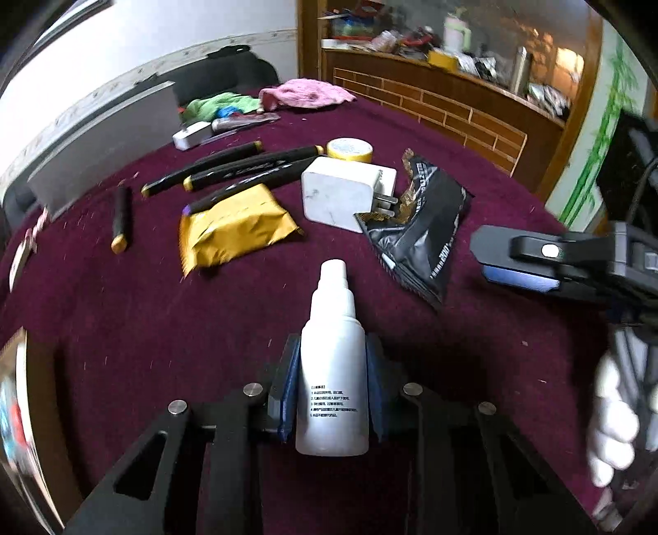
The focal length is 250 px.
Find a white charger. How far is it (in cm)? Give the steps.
Pixel: (344, 197)
Endpoints: (301, 187), (394, 203)
Span in pixels = sqrt((394 - 301)^2 + (203 - 187)^2) = 94 px
Real span: about 6.4 cm
Depth = focal length * real span / span in pixels = 250 * 6.4 / 94 = 17.0 cm
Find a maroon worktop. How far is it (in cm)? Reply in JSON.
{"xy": [123, 329], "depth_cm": 12.9}
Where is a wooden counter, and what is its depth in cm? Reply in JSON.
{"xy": [443, 103], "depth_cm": 64.8}
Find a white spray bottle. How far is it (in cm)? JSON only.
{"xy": [333, 371], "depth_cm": 9.1}
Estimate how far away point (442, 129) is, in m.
0.72
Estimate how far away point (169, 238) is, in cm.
17.7
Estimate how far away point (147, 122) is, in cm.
24.3
